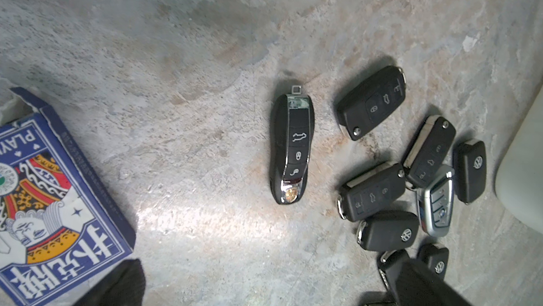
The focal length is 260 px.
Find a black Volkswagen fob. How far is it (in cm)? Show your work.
Position in the image: (429, 150)
Edges: (412, 146), (442, 161)
Apparent span = √((442 − 412)² + (161 − 146)²) = 34 px
Physical span ≈ 3.1 cm
Distance from the camera = focal length × physical span ÷ apparent span = 260 × 3.1 ÷ 34 = 23.7 cm
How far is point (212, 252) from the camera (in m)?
0.193
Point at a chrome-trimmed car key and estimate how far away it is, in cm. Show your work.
Position in the image: (294, 107)
Edges: (291, 203), (294, 86)
Apparent span = √((294 − 291)² + (203 − 86)²) = 117 px
Physical span ≈ 8.0 cm
Distance from the camera = focal length × physical span ÷ apparent span = 260 × 8.0 ÷ 117 = 17.8 cm
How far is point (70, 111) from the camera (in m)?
0.145
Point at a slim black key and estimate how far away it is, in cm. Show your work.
Position in the image: (375, 97)
Edges: (360, 83), (387, 117)
Apparent span = √((387 − 360)² + (117 − 83)²) = 43 px
Physical span ≈ 3.3 cm
Distance from the camera = focal length × physical span ÷ apparent span = 260 × 3.3 ÷ 43 = 20.0 cm
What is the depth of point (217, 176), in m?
0.183
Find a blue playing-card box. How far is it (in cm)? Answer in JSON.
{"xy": [12, 190], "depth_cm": 12.5}
